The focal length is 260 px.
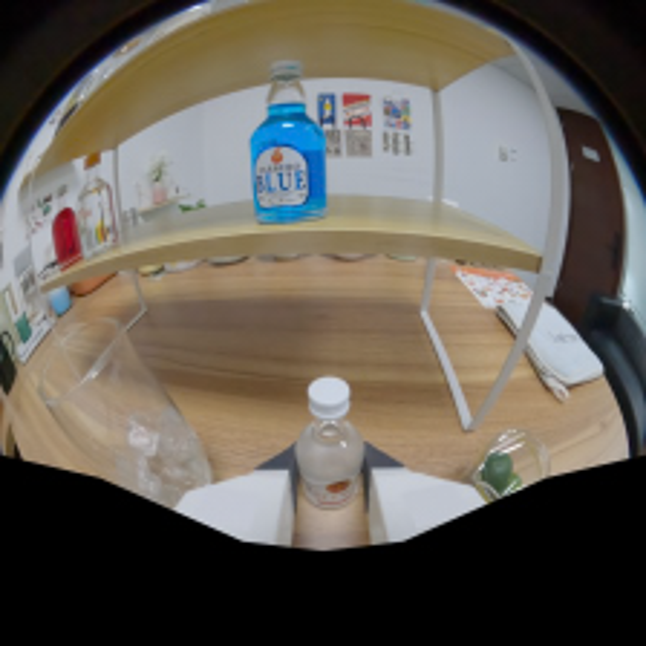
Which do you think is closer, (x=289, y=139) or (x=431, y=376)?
(x=289, y=139)

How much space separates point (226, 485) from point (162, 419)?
0.05 metres

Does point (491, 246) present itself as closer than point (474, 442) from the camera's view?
Yes

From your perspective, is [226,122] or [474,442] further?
[226,122]

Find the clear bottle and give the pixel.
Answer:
(330, 445)

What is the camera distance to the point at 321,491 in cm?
10.7

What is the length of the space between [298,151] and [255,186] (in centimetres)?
2.9

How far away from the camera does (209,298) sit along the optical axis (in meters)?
0.40

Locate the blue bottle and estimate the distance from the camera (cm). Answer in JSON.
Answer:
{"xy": [289, 142], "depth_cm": 9.3}

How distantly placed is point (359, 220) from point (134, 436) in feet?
0.49

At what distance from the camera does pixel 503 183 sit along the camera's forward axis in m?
1.43

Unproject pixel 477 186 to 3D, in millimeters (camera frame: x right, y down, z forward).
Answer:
(1234, -1114, 1498)

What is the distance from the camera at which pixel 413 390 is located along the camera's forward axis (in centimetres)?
22.7

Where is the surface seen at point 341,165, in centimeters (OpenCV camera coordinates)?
(13.4, -115.2, 155.9)

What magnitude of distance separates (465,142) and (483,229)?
2.07m

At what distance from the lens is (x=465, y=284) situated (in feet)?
1.43

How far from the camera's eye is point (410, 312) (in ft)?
1.14

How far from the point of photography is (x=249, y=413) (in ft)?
0.69

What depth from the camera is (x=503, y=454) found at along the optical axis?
109mm
